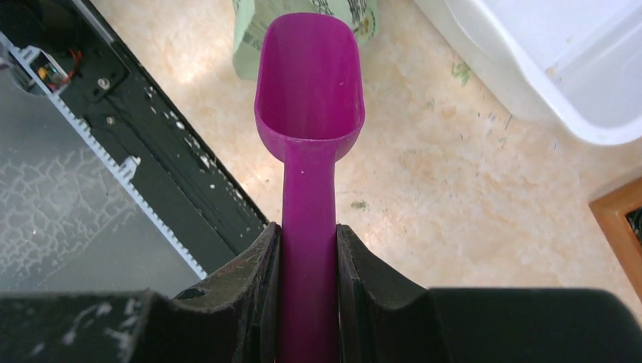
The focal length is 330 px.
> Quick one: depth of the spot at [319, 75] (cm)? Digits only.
18.6
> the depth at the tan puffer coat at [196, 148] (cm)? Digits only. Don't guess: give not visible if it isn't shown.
not visible
